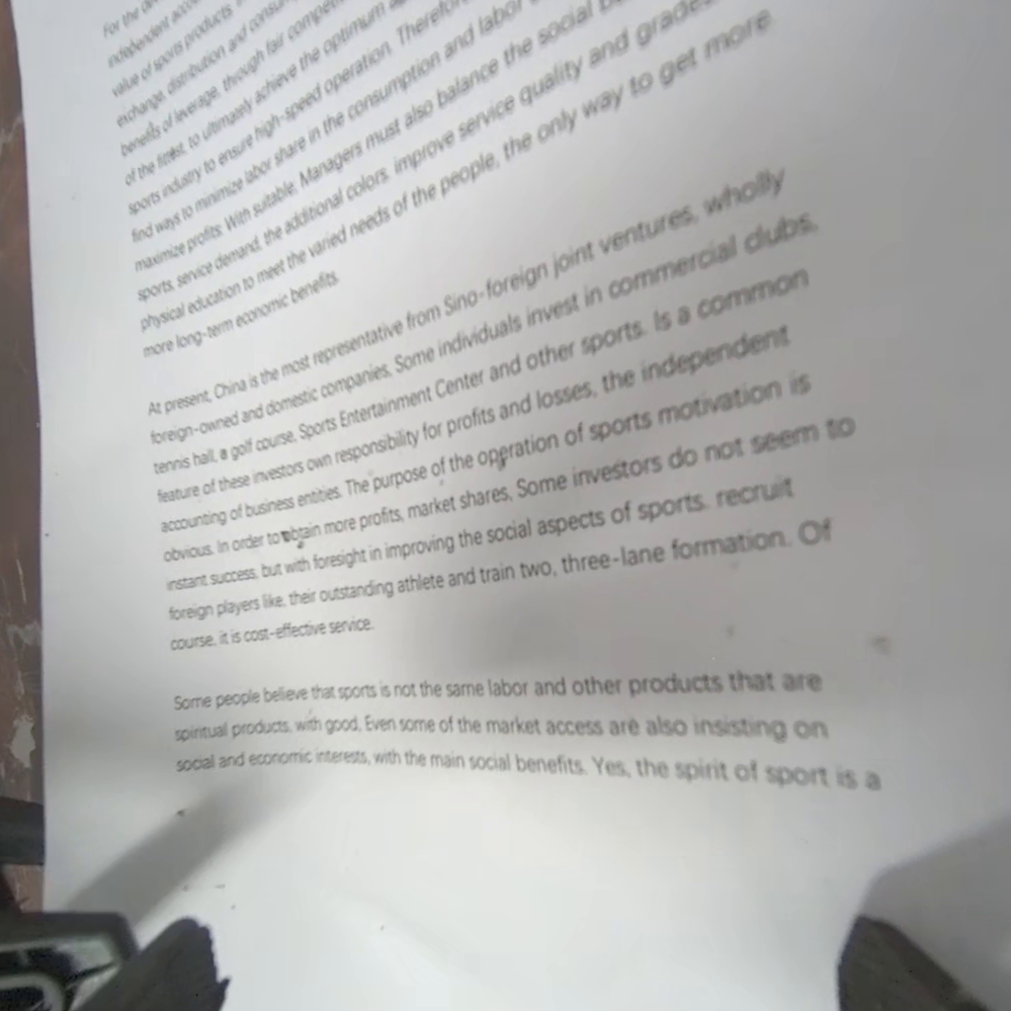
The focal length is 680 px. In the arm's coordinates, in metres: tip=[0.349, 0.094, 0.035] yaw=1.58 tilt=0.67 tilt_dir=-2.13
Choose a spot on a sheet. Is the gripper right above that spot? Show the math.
Sheet: at (622, 579)
Spot straight below the gripper: (599, 860)
Offset right in the image: about 0.003 m
Offset up in the image: about 0.046 m
Image right, in the arm's axes = (cos(yaw), sin(yaw)) = (cos(1.58), sin(1.58)) = (-0.009, 1.000)
Image up, in the arm's axes = (-sin(yaw), cos(yaw)) = (-1.000, -0.009)
Move = offset right * image right + offset up * image up = 0.003 * (-0.009, 1.000) + 0.046 * (-1.000, -0.009) = (-0.046, 0.003) m
New position = tip + move = (0.349, 0.094) + (-0.046, 0.003) = (0.303, 0.097) m
Length of the move = sqrt((-0.046)^2 + 0.003^2) = 0.046 m
Lined up (within 0.02 m)? 0.046 >= 0.02, so no
